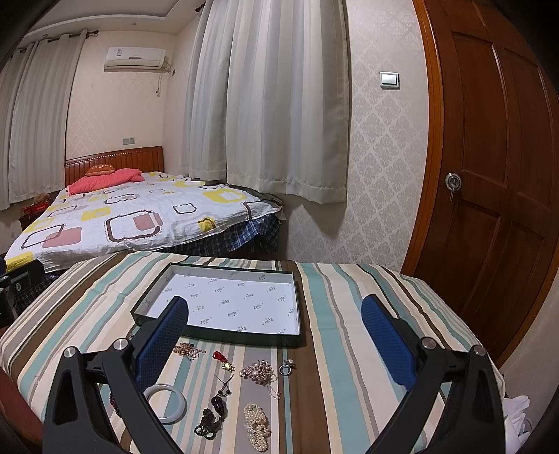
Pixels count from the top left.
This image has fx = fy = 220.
(1) Which is the closer of the two, the spot at pixel [355, 177] or the spot at pixel [168, 138]?
Solution: The spot at pixel [355, 177].
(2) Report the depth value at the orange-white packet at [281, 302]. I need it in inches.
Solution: I can't see the orange-white packet here.
(3) What's the depth to the spot at pixel [193, 257] (inches)?
Solution: 26.0 inches.
(4) Does this frame include the box? (yes/no)
Solution: Yes.
